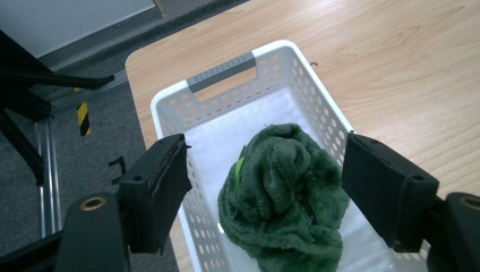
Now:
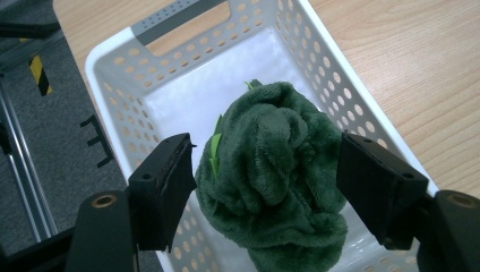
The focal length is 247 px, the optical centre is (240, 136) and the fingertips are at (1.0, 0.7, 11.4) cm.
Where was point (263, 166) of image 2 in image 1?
[275, 175]
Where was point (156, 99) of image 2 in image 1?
[193, 134]
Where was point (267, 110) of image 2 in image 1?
[280, 139]
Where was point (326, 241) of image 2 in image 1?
[324, 250]
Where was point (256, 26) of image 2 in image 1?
[275, 86]
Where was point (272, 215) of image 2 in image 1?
[279, 220]
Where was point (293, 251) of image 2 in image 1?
[296, 259]
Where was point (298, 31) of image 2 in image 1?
[306, 90]
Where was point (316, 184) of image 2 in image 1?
[316, 202]
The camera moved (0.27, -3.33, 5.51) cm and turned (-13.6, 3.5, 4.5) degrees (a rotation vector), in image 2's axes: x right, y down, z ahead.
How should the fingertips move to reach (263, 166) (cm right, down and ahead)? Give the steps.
In image 1: (275, 175)
Lens distortion: small
With the camera's turn undone = (275, 175) rotated by (13.6, -3.5, -4.5) degrees = (260, 114)
Shift in y = 114 − 166 = -52 px
Pixels from centre = 114 − 136 = -22 px
Depth = (focal length × move down − pixels from centre × move ahead) ÷ shift = (247 × (-3.33) − (-22) × 5.51) ÷ (-52) = (-822.51 − (-121.22)) ÷ (-52) = -701.29 ÷ (-52) = 13.5 cm
Right of the camera = (x − centre x) × depth ÷ focal length = (263 − 240) × 13.5 ÷ 247 = 1.3 cm
Down from the camera = (y − centre y) × depth ÷ focal length = (166 − 136) × 13.5 ÷ 247 = 1.6 cm
Offset = (right, down, depth) − fingertips = (1.3, 1.6, 13.5) − (1.0, 0.7, 11.4) = (0.3, 0.9, 2.1) cm
Between the fingers? no
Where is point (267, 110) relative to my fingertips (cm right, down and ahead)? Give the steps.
In image 1: (280, 139)
Lens distortion: small
With the camera's turn undone = (280, 139) rotated by (13.6, -3.5, -4.5) degrees = (263, 77)
Shift in y = 77 − 110 = -33 px
Pixels from centre = 77 − 136 = -59 px
Depth = (focal length × move down − pixels from centre × move ahead) ÷ shift = (247 × (-3.33) − (-59) × 5.51) ÷ (-33) = (-822.51 − (-325.09)) ÷ (-33) = -497.42 ÷ (-33) = 15.1 cm
Right of the camera = (x − centre x) × depth ÷ focal length = (267 − 240) × 15.1 ÷ 247 = 1.7 cm
Down from the camera = (y − centre y) × depth ÷ focal length = (110 − 136) × 15.1 ÷ 247 = -1.6 cm
Offset = (right, down, depth) − fingertips = (1.7, -1.6, 15.1) − (1.0, 0.7, 11.4) = (0.7, -2.3, 3.7) cm
Between the fingers? no
